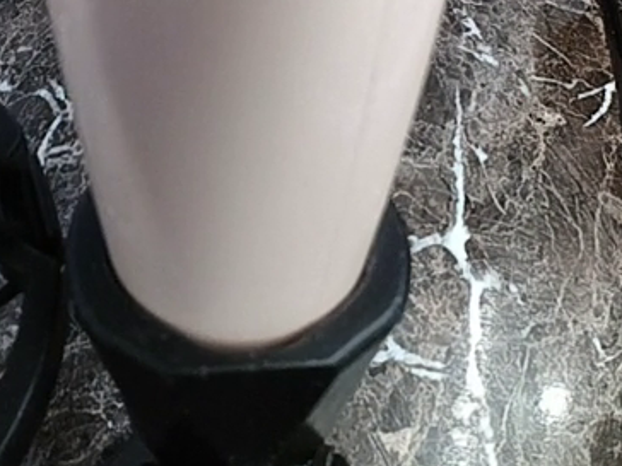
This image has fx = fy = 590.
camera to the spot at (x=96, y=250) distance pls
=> 66 mm
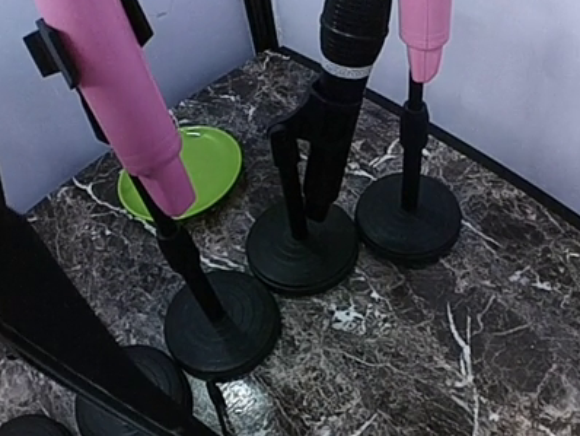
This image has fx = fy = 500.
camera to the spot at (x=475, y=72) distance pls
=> 502 mm
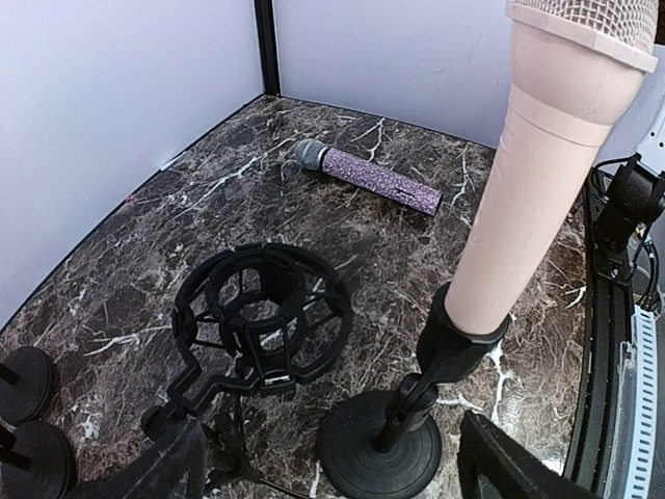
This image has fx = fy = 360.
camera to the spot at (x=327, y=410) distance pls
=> 319 mm
